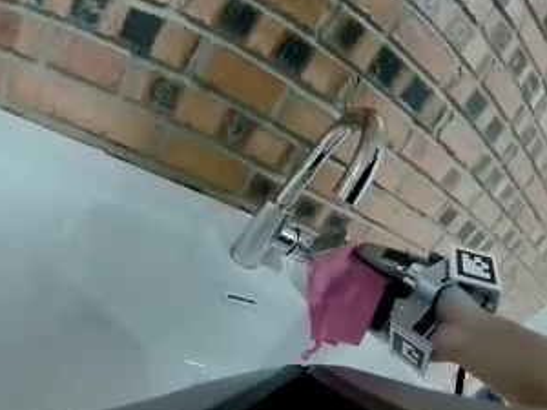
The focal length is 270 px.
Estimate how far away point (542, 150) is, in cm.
48.6
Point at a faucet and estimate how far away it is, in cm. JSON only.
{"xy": [268, 230], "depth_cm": 36.9}
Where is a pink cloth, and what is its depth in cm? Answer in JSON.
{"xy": [345, 292], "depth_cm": 36.6}
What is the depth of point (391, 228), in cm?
52.6
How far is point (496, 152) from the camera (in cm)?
46.4
